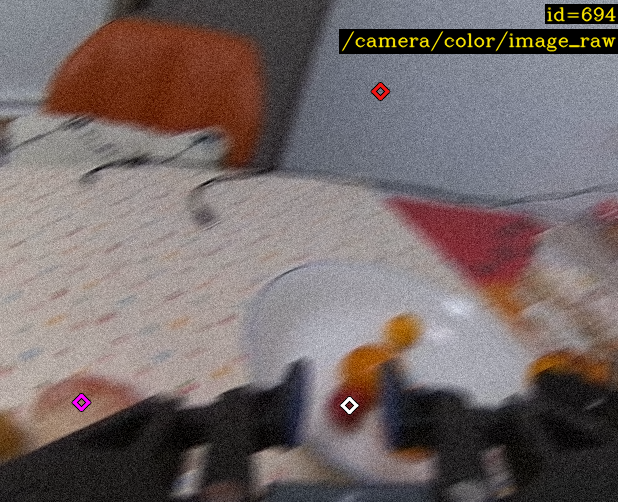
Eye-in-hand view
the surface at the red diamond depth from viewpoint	51.4 inches
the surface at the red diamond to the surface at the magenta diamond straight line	52.1 inches
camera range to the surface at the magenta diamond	7.0 inches
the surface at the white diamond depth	8.7 inches
